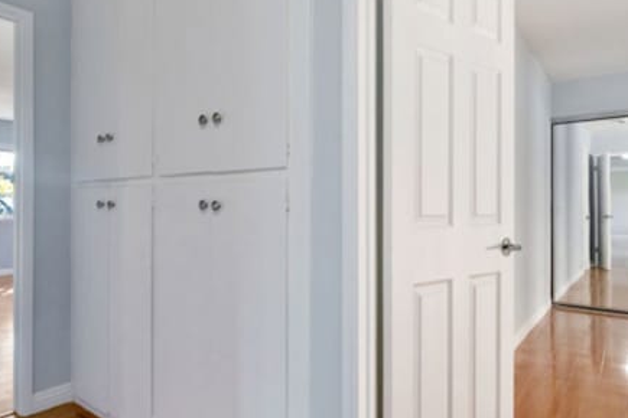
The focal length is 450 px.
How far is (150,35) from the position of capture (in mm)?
1990

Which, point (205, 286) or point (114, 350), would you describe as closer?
point (205, 286)

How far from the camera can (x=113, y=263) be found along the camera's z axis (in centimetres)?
211

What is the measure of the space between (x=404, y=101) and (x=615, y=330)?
3885mm

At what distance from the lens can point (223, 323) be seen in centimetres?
164

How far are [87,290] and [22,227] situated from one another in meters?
0.47

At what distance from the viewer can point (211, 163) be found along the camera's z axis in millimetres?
1720

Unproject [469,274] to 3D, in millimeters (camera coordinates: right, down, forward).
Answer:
(559, 244, 1726)

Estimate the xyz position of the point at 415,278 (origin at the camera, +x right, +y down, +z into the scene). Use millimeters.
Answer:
(323, 232, 1518)

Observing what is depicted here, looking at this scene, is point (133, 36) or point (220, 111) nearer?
point (220, 111)

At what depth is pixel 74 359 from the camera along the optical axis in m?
2.32

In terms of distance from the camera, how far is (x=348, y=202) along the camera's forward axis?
137 centimetres

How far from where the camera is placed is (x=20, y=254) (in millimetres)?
2184

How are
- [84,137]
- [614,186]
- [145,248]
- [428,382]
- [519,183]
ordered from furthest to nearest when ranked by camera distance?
[614,186]
[519,183]
[84,137]
[145,248]
[428,382]

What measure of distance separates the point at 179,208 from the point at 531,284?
350 cm

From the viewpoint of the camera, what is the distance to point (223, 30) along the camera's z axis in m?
1.71

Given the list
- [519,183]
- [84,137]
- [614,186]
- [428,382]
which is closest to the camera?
[428,382]

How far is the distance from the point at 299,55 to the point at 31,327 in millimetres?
1930

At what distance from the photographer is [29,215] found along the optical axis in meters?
2.21

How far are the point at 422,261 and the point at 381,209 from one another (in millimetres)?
229

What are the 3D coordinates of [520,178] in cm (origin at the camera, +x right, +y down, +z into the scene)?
(159, -23, 381)

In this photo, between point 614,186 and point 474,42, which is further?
point 614,186

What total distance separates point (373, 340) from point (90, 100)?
1.90 m
